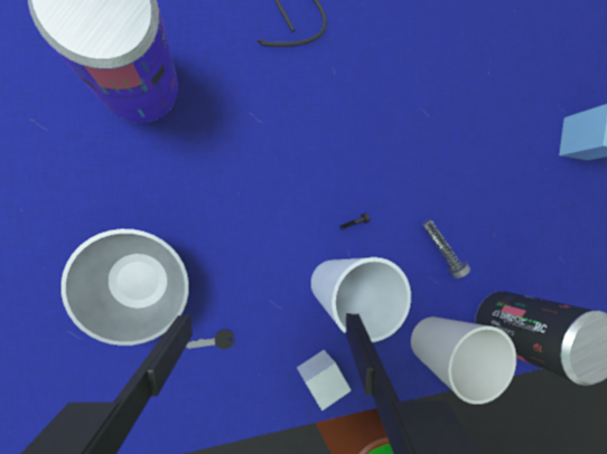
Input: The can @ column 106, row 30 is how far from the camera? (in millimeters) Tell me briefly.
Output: 197 millimetres, roughly.
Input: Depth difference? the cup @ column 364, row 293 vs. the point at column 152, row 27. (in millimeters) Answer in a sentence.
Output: The cup @ column 364, row 293 sits 123 millimetres further back.
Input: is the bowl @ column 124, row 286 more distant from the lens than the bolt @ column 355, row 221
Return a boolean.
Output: false
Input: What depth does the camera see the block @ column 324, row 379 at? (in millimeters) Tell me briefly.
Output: About 308 millimetres from the camera.
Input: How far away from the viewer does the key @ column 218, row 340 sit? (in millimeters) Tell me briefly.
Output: Approximately 312 millimetres.
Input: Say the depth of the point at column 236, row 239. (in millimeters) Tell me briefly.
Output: Looks like 323 millimetres.
